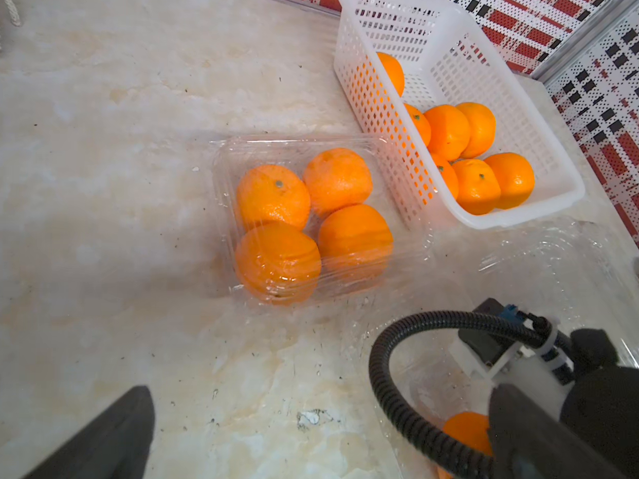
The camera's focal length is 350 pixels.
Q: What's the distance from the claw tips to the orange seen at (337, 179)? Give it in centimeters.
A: 26.2 cm
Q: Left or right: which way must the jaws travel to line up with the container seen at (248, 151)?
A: Left
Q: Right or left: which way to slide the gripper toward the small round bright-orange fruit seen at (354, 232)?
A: Right
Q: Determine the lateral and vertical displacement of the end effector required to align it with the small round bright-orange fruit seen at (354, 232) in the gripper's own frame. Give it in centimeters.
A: Right 3.3 cm and down 8.2 cm
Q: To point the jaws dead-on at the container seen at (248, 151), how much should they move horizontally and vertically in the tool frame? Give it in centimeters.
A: Left 8.1 cm and down 3.6 cm
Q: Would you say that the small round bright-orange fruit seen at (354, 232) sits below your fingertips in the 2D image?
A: No
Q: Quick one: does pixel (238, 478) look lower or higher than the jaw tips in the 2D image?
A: Lower
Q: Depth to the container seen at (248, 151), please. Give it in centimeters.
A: 39.5 cm
